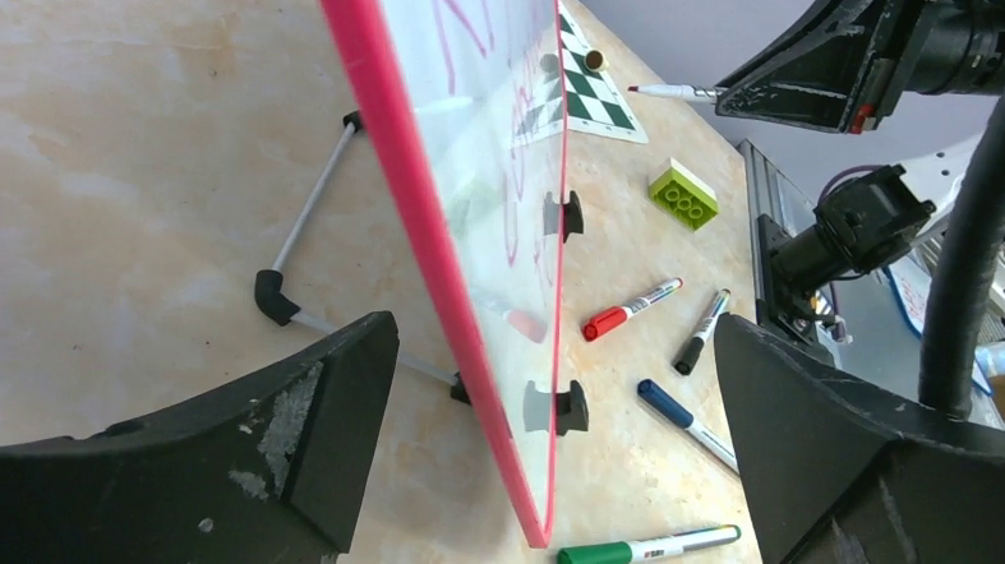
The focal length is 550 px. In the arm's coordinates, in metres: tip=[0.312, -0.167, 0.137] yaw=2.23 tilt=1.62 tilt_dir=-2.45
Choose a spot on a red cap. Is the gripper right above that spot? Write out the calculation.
Red cap: at (611, 318)
Where the gripper would land: (519, 357)
Error right in the image ≈ 0.131 m
Error up in the image ≈ 0.139 m
Image right, in the arm's axes = (cos(yaw), sin(yaw)) = (cos(2.23), sin(2.23)) = (-0.612, 0.790)
Image up, in the arm's axes = (-sin(yaw), cos(yaw)) = (-0.790, -0.612)
Move = error right · image right + error up · image up = 0.131 · (-0.612, 0.790) + 0.139 · (-0.790, -0.612) = (-0.190, 0.018) m
Goal = tip + move = (0.312, -0.167) + (-0.190, 0.018) = (0.122, -0.149) m
Distance to move = √((-0.190)² + 0.018²) = 0.191 m
Lined up (within 0.02 m)? 0.191 ≥ 0.02, so no
